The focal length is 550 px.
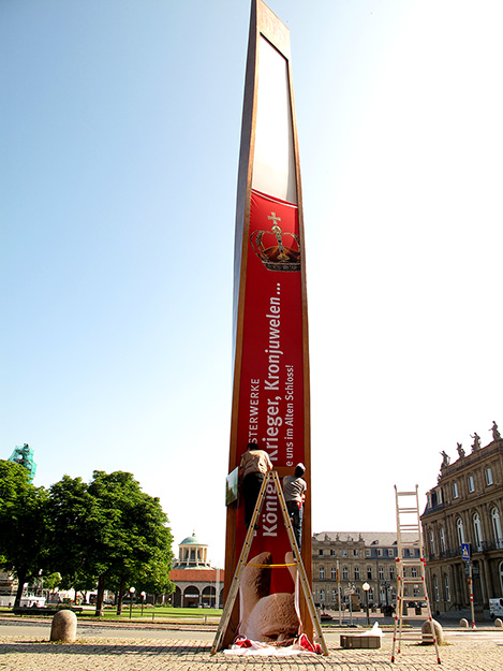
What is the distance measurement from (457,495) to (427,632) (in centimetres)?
5272

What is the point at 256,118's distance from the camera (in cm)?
1450

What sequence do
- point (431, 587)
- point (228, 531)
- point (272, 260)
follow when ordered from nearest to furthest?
point (228, 531) → point (272, 260) → point (431, 587)

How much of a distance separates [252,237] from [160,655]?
872 cm

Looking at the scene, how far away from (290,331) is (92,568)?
30.1 meters

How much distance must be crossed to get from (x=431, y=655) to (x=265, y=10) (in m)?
17.3

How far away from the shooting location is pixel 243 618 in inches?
392

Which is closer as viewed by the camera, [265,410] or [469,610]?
[265,410]

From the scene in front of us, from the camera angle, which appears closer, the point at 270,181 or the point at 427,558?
the point at 270,181

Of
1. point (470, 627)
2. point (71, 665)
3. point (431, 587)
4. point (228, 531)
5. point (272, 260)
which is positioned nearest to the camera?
point (71, 665)

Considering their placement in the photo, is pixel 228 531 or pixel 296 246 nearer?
pixel 228 531

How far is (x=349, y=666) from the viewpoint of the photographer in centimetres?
769

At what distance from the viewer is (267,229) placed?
13234mm

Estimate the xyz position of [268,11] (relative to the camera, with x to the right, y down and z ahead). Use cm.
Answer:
(53, -991, 1672)

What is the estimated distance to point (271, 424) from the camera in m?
11.6

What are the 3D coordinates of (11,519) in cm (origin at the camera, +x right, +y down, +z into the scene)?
(-1638, 1251, 3725)

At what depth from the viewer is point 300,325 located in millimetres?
12586

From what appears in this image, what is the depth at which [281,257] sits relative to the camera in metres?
13.1

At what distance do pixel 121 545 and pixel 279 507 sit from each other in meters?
29.4

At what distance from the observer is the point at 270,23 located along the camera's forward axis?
16562 millimetres

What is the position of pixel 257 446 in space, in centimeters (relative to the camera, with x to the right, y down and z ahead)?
(13, 229, 1132)

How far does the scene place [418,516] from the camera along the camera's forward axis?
31.5ft

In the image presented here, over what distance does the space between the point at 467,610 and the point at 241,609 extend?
50560 mm
